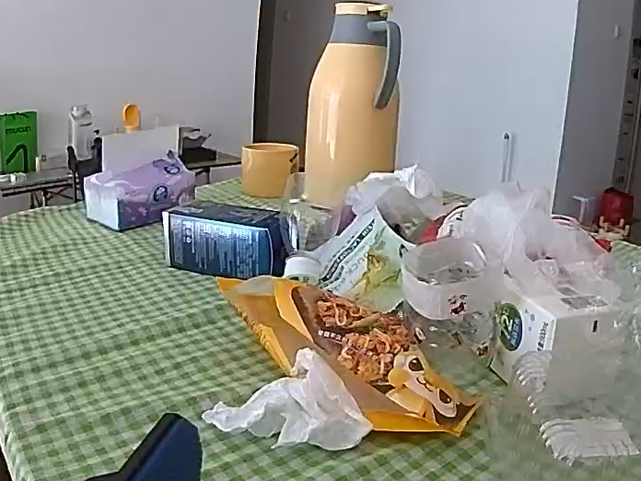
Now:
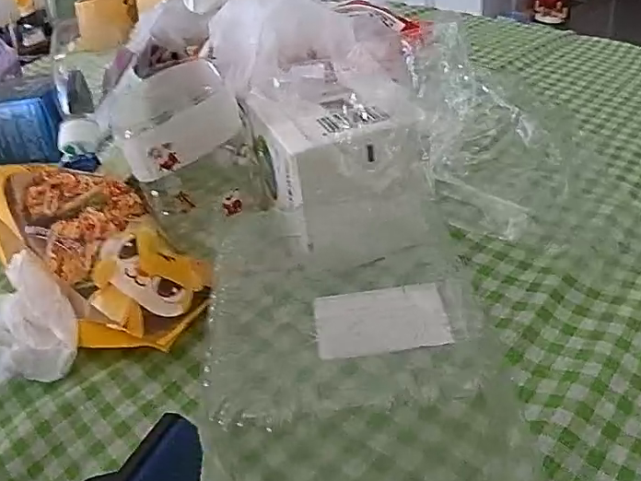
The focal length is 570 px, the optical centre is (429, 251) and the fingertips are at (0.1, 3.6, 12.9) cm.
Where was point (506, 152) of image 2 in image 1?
out of view
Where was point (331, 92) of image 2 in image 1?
[561, 282]
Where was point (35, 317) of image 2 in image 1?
[330, 400]
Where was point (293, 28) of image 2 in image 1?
[534, 231]
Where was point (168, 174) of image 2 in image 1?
[455, 317]
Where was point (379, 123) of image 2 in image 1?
[604, 306]
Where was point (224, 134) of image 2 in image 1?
[496, 297]
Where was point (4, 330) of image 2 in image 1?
[295, 404]
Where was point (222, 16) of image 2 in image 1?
[472, 210]
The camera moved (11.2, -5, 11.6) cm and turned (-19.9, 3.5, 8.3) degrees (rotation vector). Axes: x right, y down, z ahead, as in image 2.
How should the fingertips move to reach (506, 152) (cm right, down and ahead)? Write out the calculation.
Match in image 1: out of view, so can't triangulate
Depth ≈ 24.1 cm
Right of the camera = (x − centre x) × depth / focal length = (506 − 429) × 24.1 / 570 = 3.3 cm
Down from the camera = (y − centre y) × depth / focal length = (152 − 251) × 24.1 / 570 = -4.2 cm
From the fingertips = (right, down, depth) − fingertips = (3.3, -4.2, 24.1) − (0.1, 3.6, 12.9) = (3.2, -7.8, 11.2) cm
Between the fingers? no
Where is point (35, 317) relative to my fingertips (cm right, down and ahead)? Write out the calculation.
Match in image 1: (330, 400)
Lens distortion: too large to triangulate
Depth ≈ 22.0 cm
Right of the camera ≈ -18.6 cm
Down from the camera ≈ 3.1 cm
From the fingertips = (right, down, depth) − fingertips = (-18.6, 3.1, 22.0) − (0.1, 3.6, 12.9) = (-18.7, -0.5, 9.1) cm
Between the fingers? no
